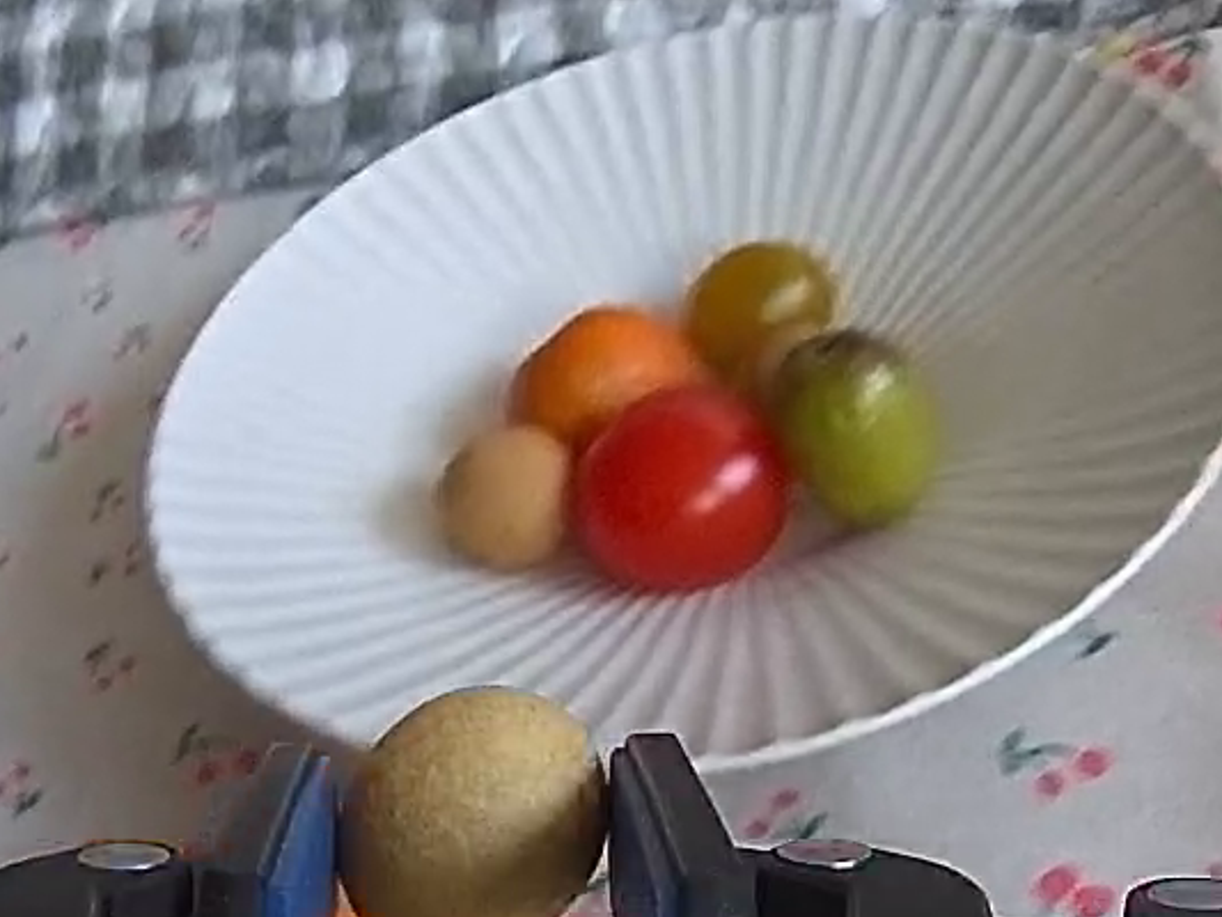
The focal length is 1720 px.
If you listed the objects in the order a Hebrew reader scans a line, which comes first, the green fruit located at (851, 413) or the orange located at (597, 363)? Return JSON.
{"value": "the green fruit"}

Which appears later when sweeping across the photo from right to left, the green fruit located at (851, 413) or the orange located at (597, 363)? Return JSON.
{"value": "the orange"}

